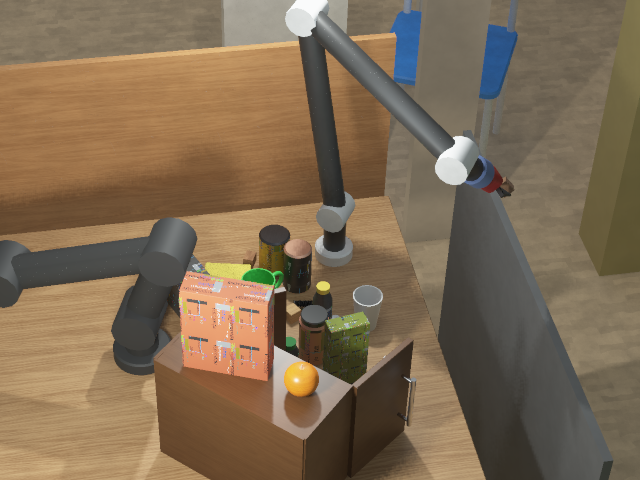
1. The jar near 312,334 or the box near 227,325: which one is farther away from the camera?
jar
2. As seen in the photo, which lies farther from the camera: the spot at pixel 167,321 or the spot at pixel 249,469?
spot at pixel 167,321
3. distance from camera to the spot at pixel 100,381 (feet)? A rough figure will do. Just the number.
10
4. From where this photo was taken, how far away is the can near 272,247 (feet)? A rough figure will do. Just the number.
11
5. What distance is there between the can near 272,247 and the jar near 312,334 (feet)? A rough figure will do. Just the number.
1
